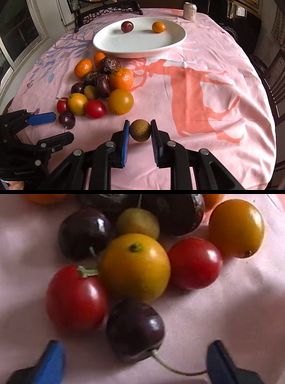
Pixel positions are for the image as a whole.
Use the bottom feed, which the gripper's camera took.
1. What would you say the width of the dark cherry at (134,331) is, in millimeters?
About 26 mm.
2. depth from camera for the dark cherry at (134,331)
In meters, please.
About 0.116 m.
